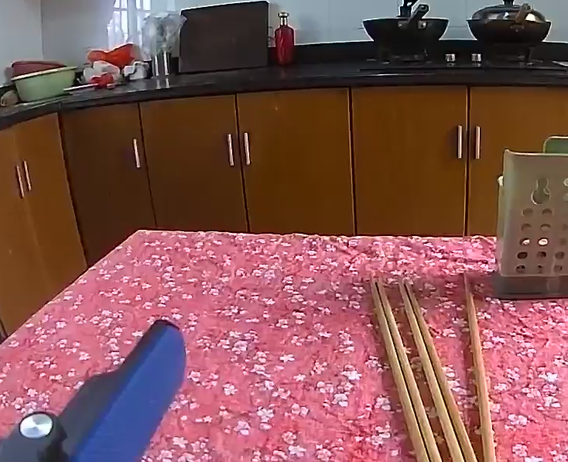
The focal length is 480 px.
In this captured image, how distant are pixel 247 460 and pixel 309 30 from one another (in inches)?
76.70

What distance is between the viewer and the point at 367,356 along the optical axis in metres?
0.363

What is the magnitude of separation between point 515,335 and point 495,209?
4.154 ft

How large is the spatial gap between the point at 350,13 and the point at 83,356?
186.6 cm

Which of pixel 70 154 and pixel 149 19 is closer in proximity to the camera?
pixel 70 154

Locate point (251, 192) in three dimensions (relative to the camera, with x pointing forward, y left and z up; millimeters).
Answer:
(1657, 116, 133)

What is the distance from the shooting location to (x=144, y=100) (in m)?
1.616

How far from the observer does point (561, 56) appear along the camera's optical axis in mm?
1723

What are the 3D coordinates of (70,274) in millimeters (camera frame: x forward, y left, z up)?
(1828, 890, -188)

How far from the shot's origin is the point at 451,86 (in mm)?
1379

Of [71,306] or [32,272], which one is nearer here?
[71,306]

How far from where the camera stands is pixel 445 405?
11.47 inches

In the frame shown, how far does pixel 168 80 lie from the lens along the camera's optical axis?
185.6cm

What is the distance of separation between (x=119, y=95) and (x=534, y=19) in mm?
1530

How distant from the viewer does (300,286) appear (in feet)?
1.570

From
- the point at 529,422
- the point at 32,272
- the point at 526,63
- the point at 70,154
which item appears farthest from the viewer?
the point at 70,154

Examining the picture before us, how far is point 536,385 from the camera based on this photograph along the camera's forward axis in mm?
294

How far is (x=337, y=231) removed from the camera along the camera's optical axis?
5.395ft

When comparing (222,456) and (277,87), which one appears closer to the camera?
(222,456)

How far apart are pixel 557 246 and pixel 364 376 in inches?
8.33

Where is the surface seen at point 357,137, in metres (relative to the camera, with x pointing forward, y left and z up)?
(1.507, -0.236, 0.303)

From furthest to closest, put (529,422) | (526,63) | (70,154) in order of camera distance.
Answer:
(70,154), (526,63), (529,422)

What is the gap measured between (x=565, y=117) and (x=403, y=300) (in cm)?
128.0
